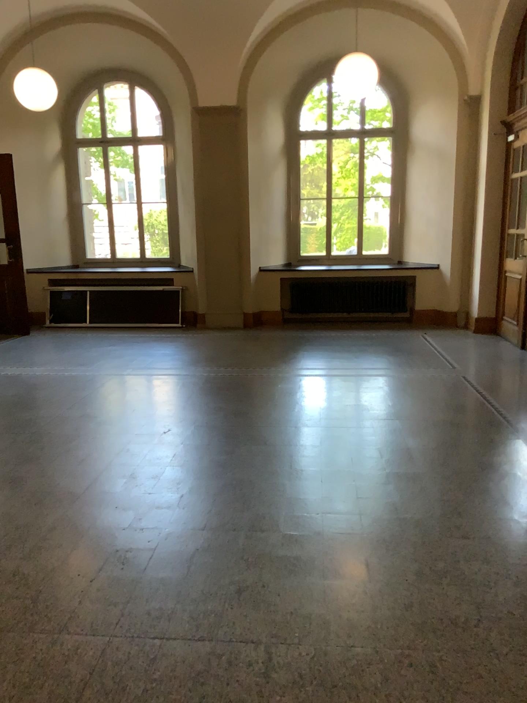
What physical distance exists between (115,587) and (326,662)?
960mm

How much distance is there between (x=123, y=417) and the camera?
475cm

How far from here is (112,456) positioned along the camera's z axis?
3.93 metres

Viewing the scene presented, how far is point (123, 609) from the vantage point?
233 cm

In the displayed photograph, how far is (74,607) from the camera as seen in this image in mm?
2352

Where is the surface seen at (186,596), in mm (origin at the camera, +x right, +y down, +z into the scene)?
(-314, 1046, 2416)

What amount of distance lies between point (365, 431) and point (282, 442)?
2.10 ft

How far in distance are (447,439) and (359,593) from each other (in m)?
1.95

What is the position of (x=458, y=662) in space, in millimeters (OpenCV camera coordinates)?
(680, 1104, 2021)

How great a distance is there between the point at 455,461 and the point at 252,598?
1.86 m

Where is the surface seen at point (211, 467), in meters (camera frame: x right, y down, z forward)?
(-0.33, 0.79, 3.74)

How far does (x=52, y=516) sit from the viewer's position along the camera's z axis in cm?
311

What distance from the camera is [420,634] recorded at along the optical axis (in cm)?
215

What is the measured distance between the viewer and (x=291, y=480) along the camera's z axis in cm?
351

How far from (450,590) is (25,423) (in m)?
3.50

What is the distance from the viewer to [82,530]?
2957mm

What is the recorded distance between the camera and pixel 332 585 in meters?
2.47
